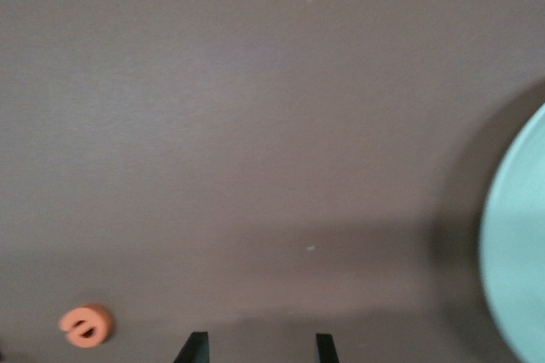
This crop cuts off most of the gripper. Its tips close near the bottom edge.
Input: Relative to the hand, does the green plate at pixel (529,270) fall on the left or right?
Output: right
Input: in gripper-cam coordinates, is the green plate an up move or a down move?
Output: up
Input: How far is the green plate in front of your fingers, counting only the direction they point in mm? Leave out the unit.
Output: 44
